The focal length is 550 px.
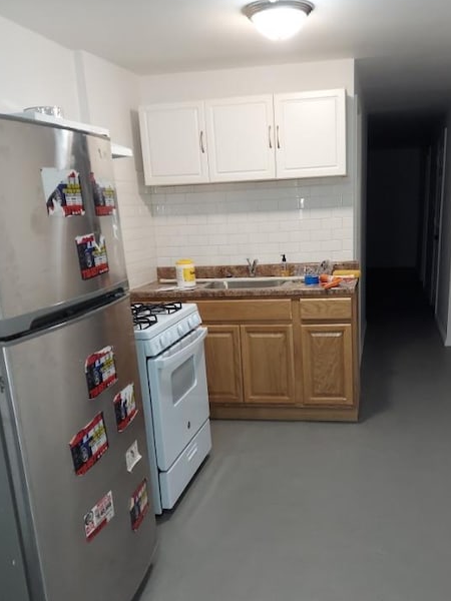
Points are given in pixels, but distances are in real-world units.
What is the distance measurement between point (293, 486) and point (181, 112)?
8.34 feet

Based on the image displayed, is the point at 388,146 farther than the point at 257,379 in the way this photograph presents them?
Yes

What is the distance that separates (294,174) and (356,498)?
2.13 metres

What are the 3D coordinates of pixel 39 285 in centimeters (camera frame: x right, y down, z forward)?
(-51, -4, 157)

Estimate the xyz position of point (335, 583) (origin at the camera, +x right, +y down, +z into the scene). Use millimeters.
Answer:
(434, 1122, 2075)

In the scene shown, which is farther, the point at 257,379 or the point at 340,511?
the point at 257,379

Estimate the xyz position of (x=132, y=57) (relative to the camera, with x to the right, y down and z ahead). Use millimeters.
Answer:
(-566, -1493, 3600)

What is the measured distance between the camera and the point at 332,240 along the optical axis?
4.04m

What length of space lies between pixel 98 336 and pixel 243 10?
1.78m

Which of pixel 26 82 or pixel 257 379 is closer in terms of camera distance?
pixel 26 82

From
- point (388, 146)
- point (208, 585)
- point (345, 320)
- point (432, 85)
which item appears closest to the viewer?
point (208, 585)

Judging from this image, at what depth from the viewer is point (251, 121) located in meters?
3.75

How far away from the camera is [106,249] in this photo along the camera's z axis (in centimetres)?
194

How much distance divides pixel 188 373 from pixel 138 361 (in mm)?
472

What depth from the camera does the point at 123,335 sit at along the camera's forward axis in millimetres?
2028

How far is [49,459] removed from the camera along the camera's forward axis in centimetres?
158

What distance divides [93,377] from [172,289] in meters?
2.06

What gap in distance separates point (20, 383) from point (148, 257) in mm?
2816

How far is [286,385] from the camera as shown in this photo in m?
3.65

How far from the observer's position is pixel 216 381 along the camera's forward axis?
376 cm

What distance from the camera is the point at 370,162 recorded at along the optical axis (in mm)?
9997

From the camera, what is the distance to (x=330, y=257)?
13.3ft

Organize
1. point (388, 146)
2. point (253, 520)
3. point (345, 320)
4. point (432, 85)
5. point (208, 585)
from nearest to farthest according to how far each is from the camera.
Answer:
point (208, 585)
point (253, 520)
point (345, 320)
point (432, 85)
point (388, 146)
